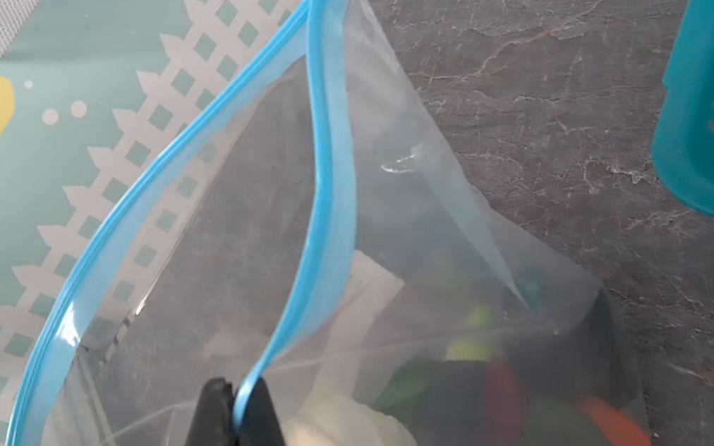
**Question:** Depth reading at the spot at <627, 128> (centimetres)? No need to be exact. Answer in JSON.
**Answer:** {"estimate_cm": 40}

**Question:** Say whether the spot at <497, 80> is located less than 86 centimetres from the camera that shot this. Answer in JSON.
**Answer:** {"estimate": true}

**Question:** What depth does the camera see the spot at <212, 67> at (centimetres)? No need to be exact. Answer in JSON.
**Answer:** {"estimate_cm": 67}

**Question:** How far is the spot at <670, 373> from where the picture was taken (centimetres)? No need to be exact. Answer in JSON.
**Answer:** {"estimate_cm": 34}

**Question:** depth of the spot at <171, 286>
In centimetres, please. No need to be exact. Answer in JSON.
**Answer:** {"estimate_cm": 12}

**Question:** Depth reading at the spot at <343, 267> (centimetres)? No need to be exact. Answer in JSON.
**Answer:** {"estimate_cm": 8}

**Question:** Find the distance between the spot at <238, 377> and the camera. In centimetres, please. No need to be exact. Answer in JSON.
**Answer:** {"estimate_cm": 12}

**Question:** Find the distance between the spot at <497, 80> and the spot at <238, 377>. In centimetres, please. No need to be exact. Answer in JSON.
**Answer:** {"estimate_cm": 42}

